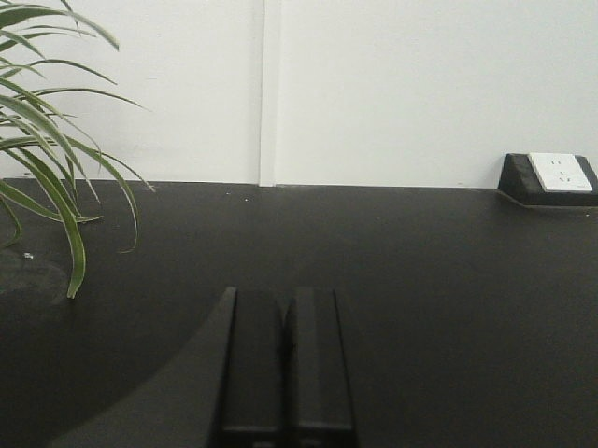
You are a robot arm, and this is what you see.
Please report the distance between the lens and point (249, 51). 0.742 metres
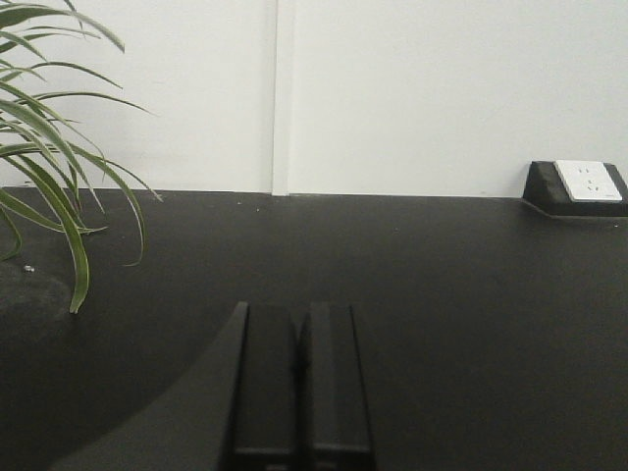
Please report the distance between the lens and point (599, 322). 0.480 metres
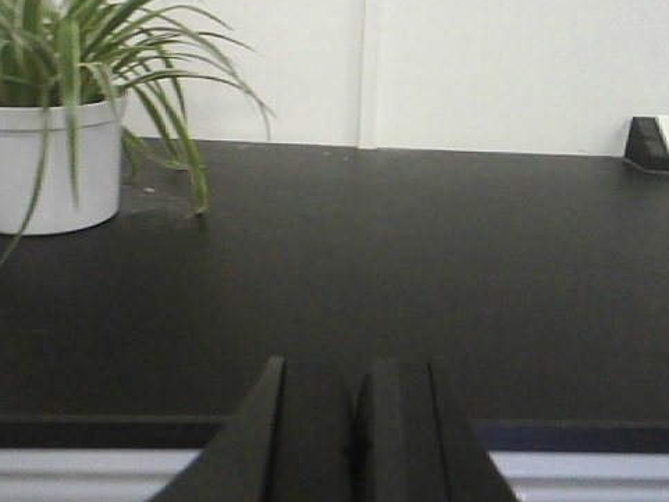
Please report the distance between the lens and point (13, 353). 0.487 metres
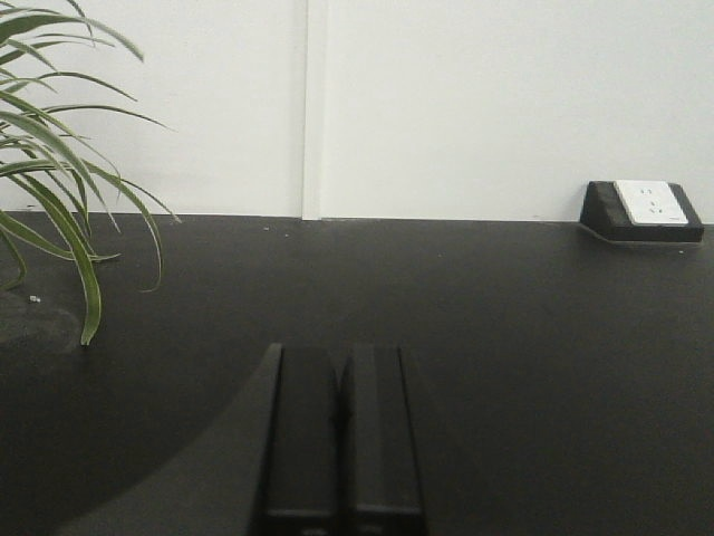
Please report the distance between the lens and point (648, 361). 0.490 metres
